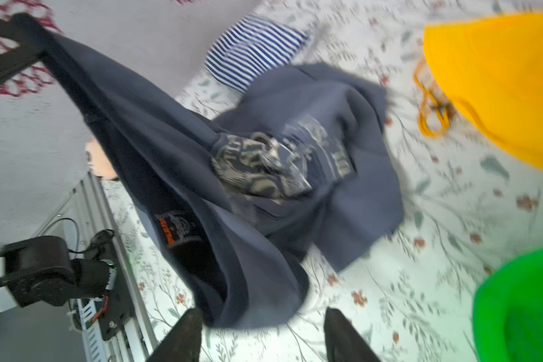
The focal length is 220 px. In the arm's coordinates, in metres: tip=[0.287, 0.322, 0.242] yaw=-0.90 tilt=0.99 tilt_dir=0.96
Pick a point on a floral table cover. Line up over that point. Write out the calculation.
Floral table cover: at (488, 208)
Where the gripper would land: (331, 314)
Gap right in the picture: about 0.184 m
Gap up in the picture: about 0.097 m
Picture right, in the arm's axes = (cos(yaw), sin(yaw)) = (cos(-0.90), sin(-0.90)) = (0.622, -0.783)
Picture up, in the arm's axes = (-sin(yaw), cos(yaw)) = (0.783, 0.622)
Move = gap right * picture right + gap up * picture up = 0.184 * (0.622, -0.783) + 0.097 * (0.783, 0.622) = (0.190, -0.084) m
Goal = tip + move = (0.287, 0.322) + (0.190, -0.084) = (0.477, 0.238) m
Distance to move = sqrt(0.190^2 + (-0.084)^2) = 0.208 m
Lined up already (within 0.02 m)? 0.208 >= 0.02, so no
